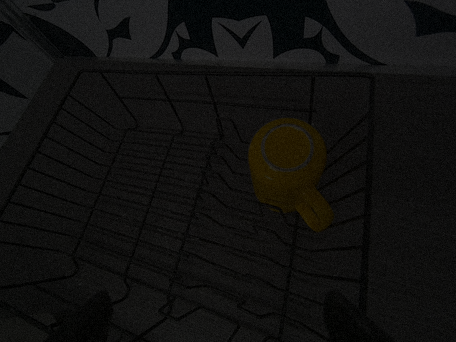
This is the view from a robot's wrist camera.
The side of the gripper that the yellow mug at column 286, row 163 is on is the right.
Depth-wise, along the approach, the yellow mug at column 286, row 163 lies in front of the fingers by 5.6 inches.
